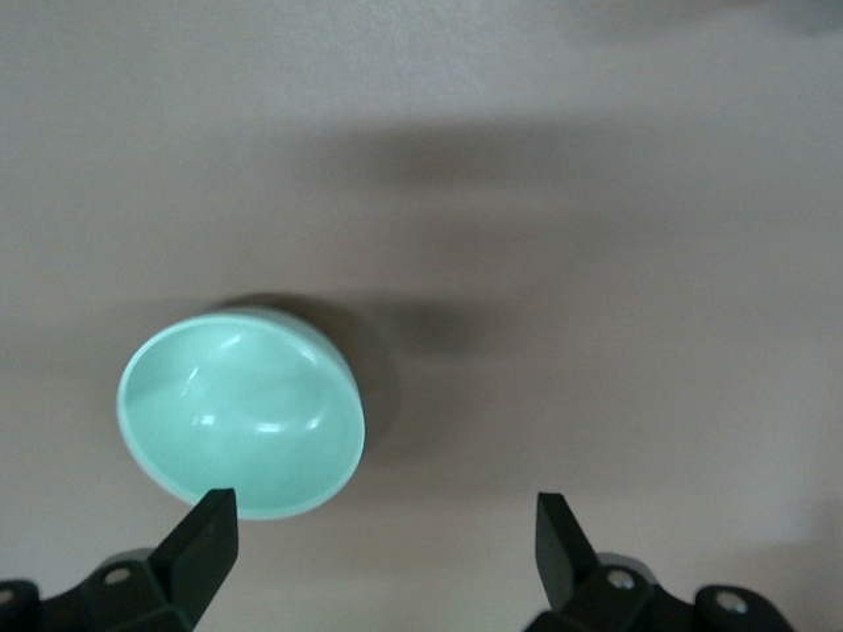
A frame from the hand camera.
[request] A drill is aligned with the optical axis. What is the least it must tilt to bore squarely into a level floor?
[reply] Around 25 degrees.
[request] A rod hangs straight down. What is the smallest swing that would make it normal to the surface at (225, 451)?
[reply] Around 50 degrees.
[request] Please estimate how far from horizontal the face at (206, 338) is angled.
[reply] Around 31 degrees.
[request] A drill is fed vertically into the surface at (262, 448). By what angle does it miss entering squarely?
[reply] Around 45 degrees.
